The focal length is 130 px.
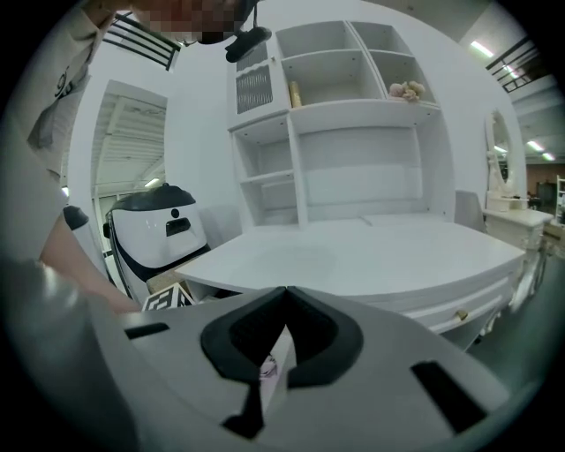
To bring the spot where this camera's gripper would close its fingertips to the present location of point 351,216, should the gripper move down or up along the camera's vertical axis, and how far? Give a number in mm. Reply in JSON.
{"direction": "up", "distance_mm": 92}

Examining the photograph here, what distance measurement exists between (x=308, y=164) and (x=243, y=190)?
15.14 inches

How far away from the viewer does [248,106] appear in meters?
0.466

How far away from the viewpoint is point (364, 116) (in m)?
0.466

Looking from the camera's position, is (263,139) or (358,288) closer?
(358,288)

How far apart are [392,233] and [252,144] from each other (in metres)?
0.788

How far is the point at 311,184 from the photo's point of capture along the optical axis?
723 mm

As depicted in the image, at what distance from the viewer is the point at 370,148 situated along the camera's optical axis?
1.926 feet

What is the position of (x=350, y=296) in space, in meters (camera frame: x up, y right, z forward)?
(-0.109, 0.097, 0.175)

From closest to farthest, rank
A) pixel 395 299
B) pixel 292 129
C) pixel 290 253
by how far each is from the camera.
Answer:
pixel 395 299 < pixel 290 253 < pixel 292 129

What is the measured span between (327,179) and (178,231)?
87.7 cm

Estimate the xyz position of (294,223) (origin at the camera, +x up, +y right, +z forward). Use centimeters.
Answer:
(0.0, 4.8, 71.0)

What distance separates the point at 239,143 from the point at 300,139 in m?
0.338

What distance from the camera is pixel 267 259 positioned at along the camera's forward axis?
33.6 cm

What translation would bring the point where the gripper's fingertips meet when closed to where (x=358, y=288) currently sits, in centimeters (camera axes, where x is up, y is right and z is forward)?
(-5.0, 12.4, 7.9)

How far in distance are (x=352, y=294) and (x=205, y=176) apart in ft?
3.802

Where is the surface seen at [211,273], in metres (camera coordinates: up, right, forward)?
(-0.117, -0.175, 0.281)

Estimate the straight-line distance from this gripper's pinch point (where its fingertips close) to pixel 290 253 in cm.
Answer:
24.9

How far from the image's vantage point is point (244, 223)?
0.622 meters

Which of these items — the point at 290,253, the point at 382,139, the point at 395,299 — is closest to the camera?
the point at 395,299

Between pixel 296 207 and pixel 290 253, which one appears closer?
pixel 290 253

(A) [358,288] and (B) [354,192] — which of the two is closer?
(A) [358,288]

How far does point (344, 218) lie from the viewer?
70.4 cm

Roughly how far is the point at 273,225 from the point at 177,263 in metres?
0.573

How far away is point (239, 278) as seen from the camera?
0.836 ft

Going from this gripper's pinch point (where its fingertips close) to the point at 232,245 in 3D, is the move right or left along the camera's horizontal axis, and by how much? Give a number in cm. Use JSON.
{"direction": "left", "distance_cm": 18.8}

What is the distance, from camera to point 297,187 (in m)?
0.510
